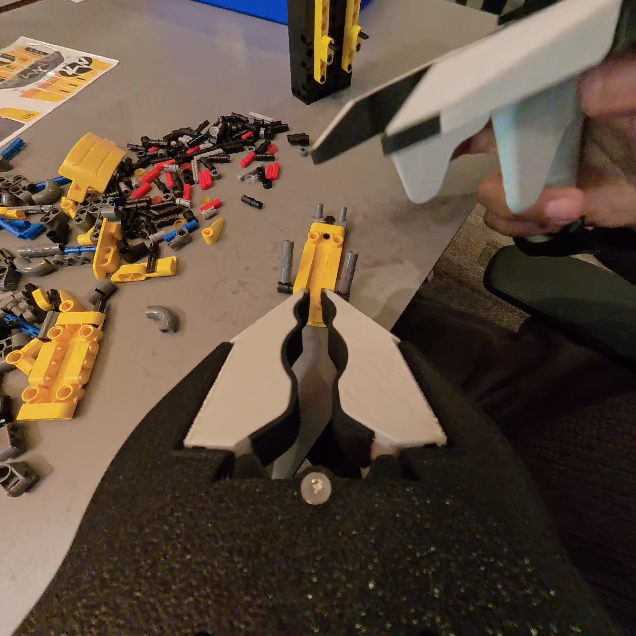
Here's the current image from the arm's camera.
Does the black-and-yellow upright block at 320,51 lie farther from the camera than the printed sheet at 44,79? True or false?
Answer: False.
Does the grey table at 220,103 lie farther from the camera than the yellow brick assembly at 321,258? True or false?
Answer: True.
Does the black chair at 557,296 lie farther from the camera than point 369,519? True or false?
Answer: True.
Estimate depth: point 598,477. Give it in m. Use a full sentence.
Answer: In camera coordinates, point 598,477 has a depth of 0.140 metres.
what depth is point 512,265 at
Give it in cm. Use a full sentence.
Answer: In camera coordinates, point 512,265 has a depth of 28.7 centimetres.
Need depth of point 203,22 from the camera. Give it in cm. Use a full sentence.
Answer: The distance from the camera to point 203,22 is 32.0 centimetres.
